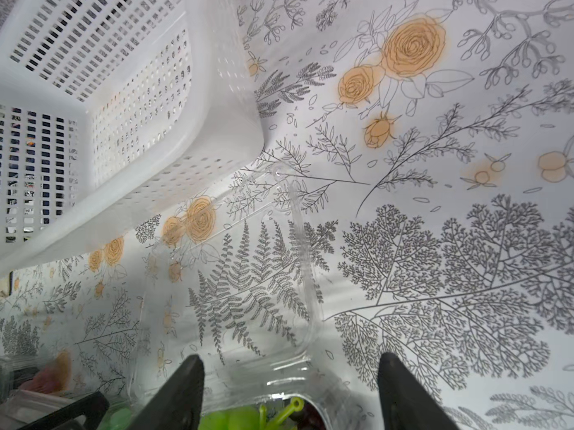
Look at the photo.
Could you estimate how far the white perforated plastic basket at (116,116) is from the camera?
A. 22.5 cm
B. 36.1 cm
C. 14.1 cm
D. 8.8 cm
B
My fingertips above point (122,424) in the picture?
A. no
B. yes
B
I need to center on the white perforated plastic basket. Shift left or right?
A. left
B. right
A
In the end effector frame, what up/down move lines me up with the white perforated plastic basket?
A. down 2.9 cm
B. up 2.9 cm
B
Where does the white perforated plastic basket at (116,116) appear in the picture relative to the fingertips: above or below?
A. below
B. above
B
